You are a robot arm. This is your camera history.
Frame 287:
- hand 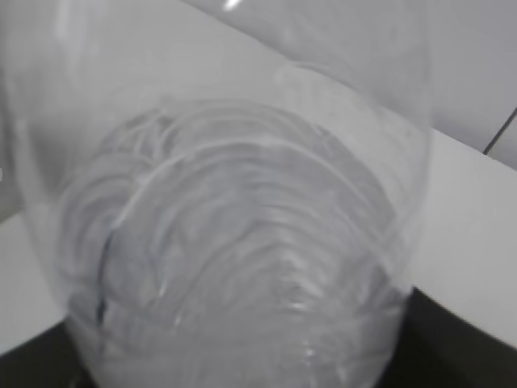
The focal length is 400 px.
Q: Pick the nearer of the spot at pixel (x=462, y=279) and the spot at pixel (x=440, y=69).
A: the spot at pixel (x=462, y=279)
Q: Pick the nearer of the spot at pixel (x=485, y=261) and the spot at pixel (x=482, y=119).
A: the spot at pixel (x=485, y=261)
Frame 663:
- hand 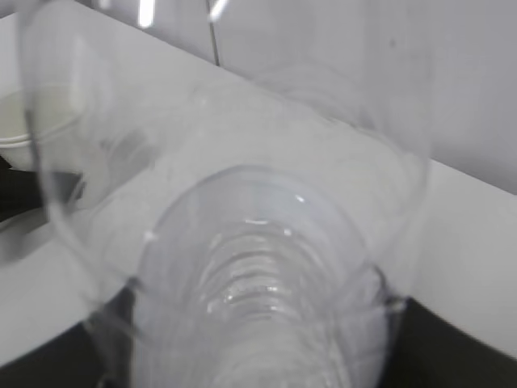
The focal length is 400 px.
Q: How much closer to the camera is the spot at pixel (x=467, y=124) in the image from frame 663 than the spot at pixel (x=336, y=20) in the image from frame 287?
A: 3.3 inches
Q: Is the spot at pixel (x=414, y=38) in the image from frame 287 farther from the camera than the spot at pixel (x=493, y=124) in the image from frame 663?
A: yes
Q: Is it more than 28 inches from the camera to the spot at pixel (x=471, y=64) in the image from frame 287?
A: no
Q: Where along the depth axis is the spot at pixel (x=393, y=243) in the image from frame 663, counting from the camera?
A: 11.6 inches
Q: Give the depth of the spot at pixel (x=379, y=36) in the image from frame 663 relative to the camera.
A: 13.3 inches
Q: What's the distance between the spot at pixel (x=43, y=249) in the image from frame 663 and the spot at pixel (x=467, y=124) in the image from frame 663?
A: 14.3 inches
